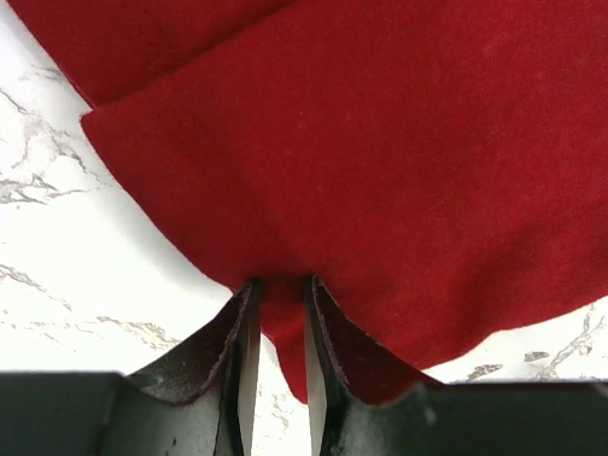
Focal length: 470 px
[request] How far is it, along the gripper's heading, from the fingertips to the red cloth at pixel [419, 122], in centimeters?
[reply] 2.0cm
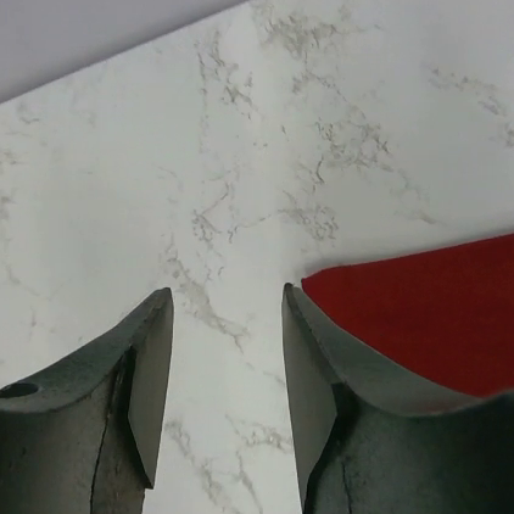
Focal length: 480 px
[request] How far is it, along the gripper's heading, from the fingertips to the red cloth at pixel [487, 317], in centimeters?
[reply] 3.5cm
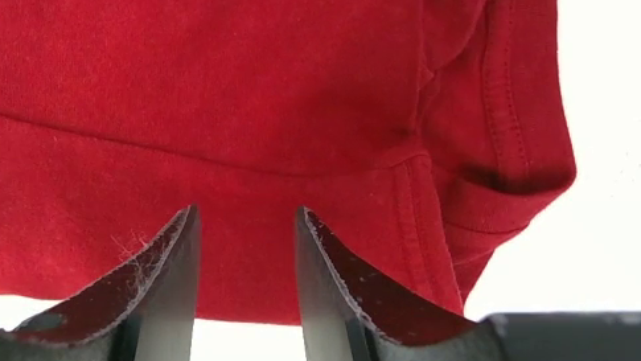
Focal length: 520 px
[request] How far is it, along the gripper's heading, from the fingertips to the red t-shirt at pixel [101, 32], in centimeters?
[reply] 5.9cm
